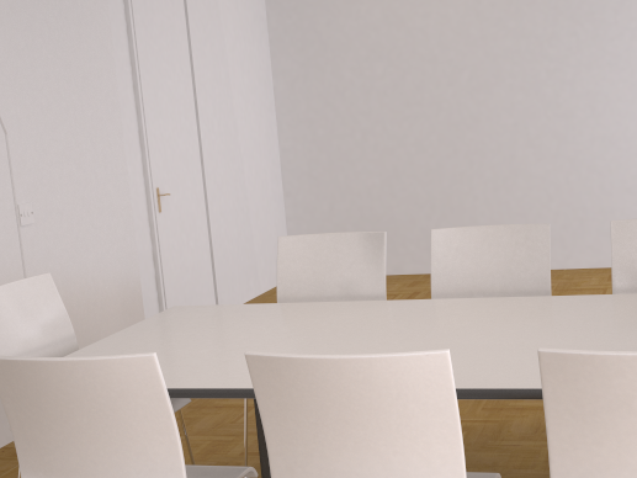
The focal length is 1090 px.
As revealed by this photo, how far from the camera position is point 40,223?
5523mm

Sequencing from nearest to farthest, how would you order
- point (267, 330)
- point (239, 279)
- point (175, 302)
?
point (267, 330)
point (175, 302)
point (239, 279)

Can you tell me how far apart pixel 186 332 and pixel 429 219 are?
530 centimetres

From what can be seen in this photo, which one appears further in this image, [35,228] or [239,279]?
[239,279]

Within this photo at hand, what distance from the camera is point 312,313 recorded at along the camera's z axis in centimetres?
393

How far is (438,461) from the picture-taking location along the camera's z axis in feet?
7.99

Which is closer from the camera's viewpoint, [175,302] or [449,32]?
[175,302]

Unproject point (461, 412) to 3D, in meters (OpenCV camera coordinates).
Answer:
(0.66, 0.80, 5.03)

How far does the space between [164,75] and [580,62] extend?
322 centimetres

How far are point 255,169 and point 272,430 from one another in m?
6.26

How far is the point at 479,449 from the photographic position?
448cm

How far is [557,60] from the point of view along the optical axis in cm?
841

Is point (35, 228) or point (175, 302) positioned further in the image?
point (175, 302)

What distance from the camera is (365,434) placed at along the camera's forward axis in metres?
2.45

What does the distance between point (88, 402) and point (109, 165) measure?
3713 millimetres

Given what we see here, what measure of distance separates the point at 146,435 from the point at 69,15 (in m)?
3.76

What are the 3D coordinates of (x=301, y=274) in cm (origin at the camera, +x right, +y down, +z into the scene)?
(-7, 15, 456)

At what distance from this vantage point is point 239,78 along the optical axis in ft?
27.9

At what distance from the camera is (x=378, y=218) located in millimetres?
9040

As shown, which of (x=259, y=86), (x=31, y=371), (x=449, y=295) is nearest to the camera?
(x=31, y=371)

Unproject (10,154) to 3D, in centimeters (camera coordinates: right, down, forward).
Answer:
(-149, -41, 532)

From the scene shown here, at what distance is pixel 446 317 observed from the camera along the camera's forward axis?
12.0 feet

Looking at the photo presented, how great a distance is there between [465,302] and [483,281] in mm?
453
